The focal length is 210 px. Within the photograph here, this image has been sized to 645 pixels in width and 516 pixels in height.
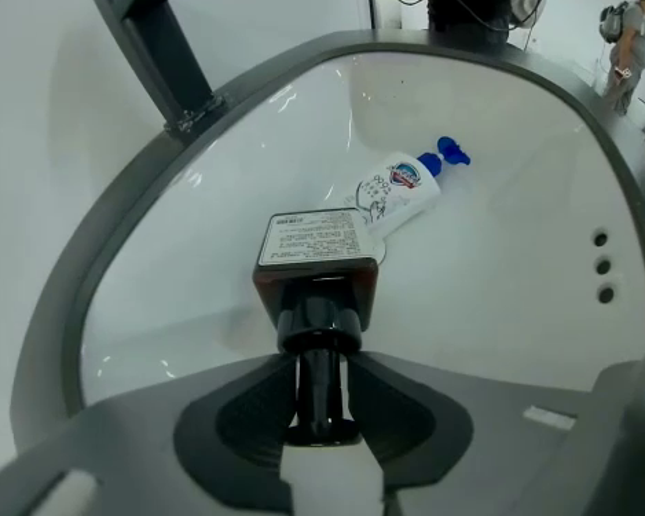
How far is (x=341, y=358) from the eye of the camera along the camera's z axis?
0.104 m

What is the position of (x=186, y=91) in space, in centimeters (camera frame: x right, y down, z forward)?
(-11.6, -14.1, 12.8)

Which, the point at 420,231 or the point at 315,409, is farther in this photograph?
the point at 420,231

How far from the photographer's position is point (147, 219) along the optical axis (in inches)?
4.26

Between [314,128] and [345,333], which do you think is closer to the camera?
[345,333]

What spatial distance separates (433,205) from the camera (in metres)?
0.212

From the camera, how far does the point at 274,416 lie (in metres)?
0.081

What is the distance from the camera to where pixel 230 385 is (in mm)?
69

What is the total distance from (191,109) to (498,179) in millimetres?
329

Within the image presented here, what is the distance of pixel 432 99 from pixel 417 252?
196mm

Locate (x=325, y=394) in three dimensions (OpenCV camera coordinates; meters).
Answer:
(0.001, 0.070, 0.095)

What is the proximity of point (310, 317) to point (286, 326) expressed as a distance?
0.014m

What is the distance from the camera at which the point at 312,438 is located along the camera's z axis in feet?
0.282

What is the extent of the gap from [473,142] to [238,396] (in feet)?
1.039

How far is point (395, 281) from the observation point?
0.200 metres

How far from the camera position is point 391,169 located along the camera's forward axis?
8.15 inches

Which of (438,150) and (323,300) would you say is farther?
(438,150)

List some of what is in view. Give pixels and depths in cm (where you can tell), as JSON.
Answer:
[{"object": "white bottle", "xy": [398, 190], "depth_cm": 20.1}, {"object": "white sink", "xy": [499, 248], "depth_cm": 17.8}, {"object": "brown bottle", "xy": [319, 266]}]
